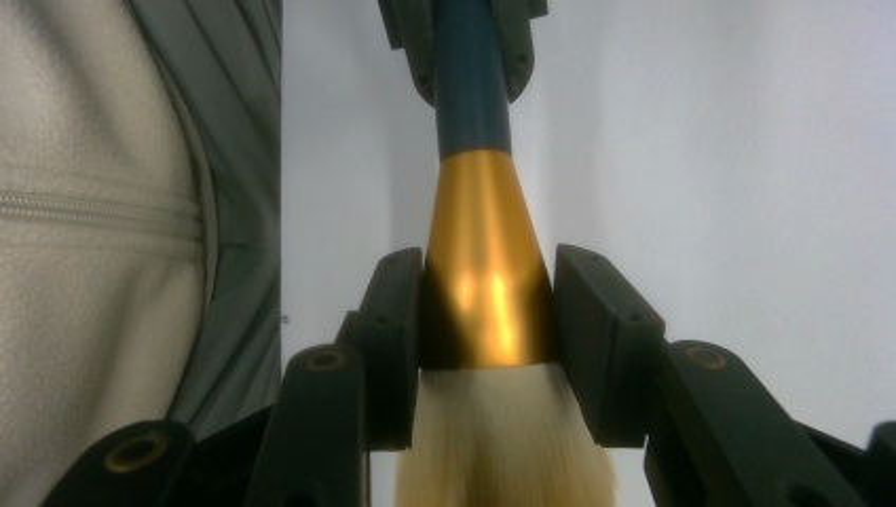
Measured in 3D, the distance from the brush at (x=506, y=451) to the gold ferrule at (x=487, y=307) is 24 mm.
From the viewpoint of this photo, the gold ferrule is 81 mm away.
Based on the photo, the length of the gold ferrule is estimated at 40 mm.
Measured from the camera, the brush is 77 mm away.
